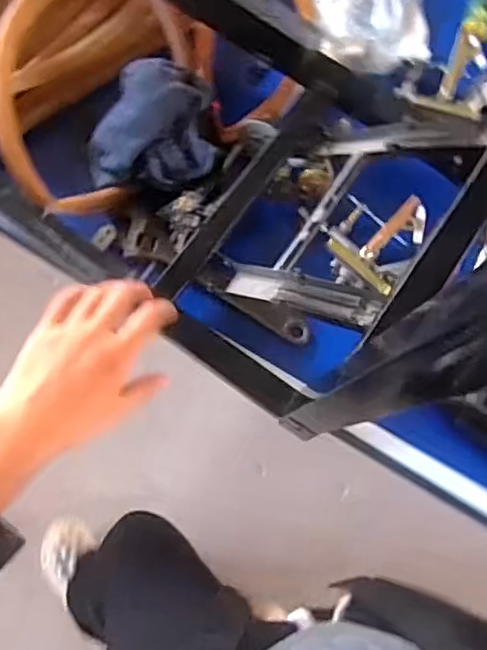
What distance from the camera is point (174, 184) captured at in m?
0.656

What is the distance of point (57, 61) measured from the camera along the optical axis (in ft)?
2.362

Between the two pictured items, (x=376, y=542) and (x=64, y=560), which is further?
(x=376, y=542)

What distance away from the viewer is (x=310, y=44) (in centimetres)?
65.4

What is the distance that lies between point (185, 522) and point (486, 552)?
598 millimetres

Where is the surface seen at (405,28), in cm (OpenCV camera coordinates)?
(19.3, -35.5, 77.0)

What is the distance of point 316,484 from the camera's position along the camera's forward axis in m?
1.367

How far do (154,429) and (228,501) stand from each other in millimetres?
218

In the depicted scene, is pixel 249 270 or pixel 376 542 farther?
pixel 376 542

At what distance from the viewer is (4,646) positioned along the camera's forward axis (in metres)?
1.186

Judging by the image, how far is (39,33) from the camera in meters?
0.692

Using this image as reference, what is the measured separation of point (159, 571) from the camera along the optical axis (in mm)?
811

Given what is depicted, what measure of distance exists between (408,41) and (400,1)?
0.196 ft

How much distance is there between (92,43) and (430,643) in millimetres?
686

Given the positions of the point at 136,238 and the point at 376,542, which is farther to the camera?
the point at 376,542

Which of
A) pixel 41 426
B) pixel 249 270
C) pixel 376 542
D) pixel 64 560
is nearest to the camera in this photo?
pixel 41 426

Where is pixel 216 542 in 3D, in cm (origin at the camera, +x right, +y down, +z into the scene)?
(-5.9, 45.4, 138.0)

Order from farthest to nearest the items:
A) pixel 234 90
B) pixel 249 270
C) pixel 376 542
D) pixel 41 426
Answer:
pixel 376 542 → pixel 234 90 → pixel 249 270 → pixel 41 426

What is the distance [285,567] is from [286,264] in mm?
954

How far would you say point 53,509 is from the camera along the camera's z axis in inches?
48.12

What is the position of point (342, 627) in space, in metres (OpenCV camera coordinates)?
(0.063, 0.195, 0.434)

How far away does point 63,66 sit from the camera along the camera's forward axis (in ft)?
2.386

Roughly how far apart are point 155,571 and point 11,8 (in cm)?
67.5
